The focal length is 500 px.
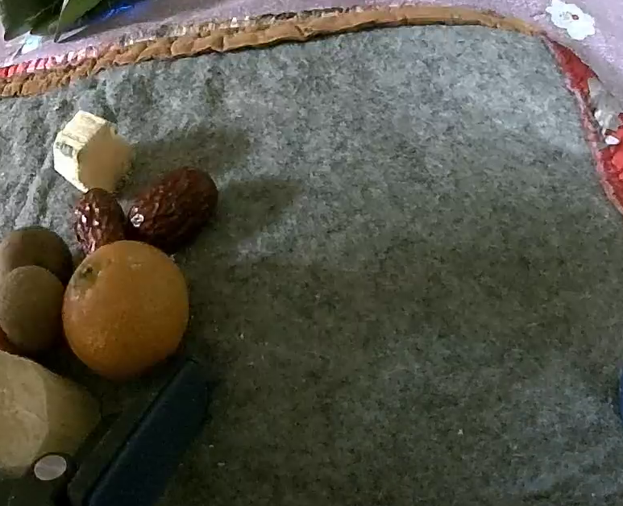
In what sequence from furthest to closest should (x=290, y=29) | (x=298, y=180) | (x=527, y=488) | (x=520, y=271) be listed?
(x=290, y=29)
(x=298, y=180)
(x=520, y=271)
(x=527, y=488)

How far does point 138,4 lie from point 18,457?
0.230m

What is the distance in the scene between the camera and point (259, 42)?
0.176m

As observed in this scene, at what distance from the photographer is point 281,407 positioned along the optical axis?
0.113 m

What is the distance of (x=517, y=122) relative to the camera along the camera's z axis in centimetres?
14.6

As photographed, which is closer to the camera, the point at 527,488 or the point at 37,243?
the point at 527,488

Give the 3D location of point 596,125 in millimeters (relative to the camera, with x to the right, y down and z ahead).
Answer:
(89, -40, 133)

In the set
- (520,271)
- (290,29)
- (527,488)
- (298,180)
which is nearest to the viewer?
(527,488)

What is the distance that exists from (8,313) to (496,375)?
12.0cm

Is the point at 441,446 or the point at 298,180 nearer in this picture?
the point at 441,446

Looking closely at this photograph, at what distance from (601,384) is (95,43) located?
242mm

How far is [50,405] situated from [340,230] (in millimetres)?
88

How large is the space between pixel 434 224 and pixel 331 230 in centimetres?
2.8

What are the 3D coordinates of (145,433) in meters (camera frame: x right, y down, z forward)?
(-0.033, 0.034, 0.087)

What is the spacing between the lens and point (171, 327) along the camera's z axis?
4.29 inches

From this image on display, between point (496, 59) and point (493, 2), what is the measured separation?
7.1 cm

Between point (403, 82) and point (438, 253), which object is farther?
point (403, 82)

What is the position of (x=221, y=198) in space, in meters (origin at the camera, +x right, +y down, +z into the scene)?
(-0.028, -0.016, 0.149)

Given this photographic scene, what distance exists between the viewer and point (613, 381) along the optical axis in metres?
0.099

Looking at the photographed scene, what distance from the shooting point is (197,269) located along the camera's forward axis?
13.7 cm

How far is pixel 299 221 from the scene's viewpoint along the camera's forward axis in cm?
14.0

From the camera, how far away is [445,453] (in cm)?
10.0

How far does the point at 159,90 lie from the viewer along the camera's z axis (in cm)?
18.1
